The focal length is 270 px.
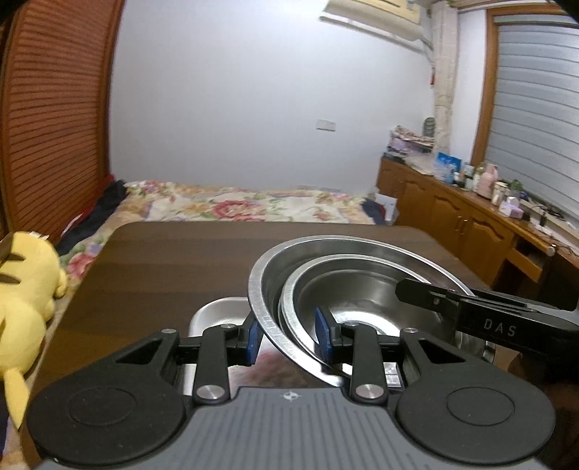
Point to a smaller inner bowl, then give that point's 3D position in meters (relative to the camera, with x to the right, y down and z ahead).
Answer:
[366,293], at (0.059, 0.035, 0.214)

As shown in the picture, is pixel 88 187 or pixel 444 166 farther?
pixel 444 166

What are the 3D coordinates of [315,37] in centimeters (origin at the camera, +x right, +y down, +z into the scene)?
(17.7, -178.2, 171.4)

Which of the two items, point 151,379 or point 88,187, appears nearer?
point 151,379

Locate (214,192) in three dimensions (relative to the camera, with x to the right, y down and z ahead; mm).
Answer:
(-441, -330, 1441)

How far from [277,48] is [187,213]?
1606 mm

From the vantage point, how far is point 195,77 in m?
1.696

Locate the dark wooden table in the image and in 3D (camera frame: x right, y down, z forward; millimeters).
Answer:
(174, 260), at (-176, 14, 371)

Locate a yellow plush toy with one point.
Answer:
(25, 300)

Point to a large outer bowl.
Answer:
[347,248]

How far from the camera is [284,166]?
2.228 meters

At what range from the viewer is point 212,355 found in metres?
0.079

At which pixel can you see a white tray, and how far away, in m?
[217,309], 0.256 m

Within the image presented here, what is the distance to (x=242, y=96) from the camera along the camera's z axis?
73.65 inches

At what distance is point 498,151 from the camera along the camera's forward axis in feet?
4.878

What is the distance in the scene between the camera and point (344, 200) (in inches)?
62.65

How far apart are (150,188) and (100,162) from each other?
326 mm

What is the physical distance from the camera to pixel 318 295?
0.201 meters

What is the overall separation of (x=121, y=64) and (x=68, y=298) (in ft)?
6.766

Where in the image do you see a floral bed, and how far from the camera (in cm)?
(235, 203), 135.7 cm

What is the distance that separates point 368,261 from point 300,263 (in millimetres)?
57

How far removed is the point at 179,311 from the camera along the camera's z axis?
28.7cm
